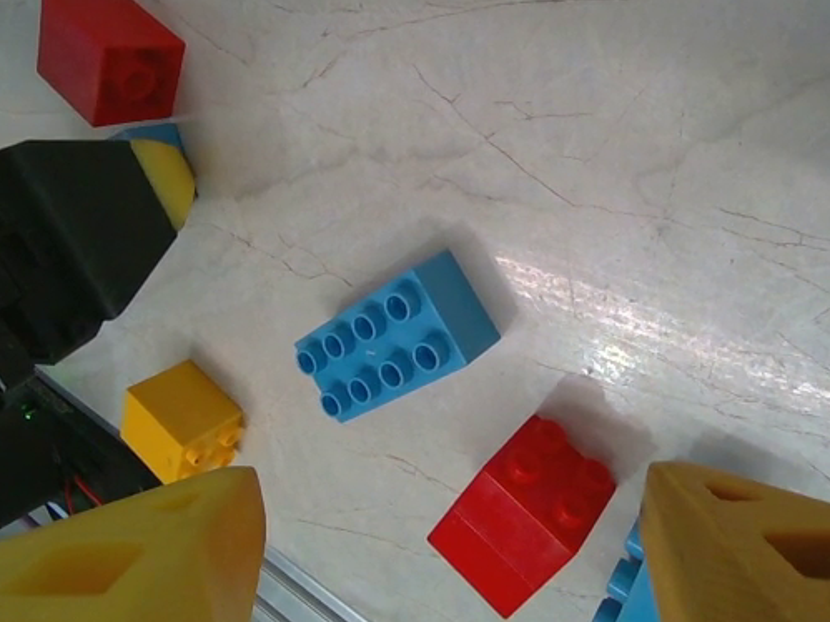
A tray lid slides in from the camera's right side. Which is hidden first: the small blue plastic brick at column 423, row 326 or the yellow-orange brick at column 183, row 426?
Options: the yellow-orange brick | the small blue plastic brick

the small blue plastic brick

Would the yellow-orange brick at column 183, row 426 mostly fit inside a crop of the image's left half?
Options: yes | no

yes

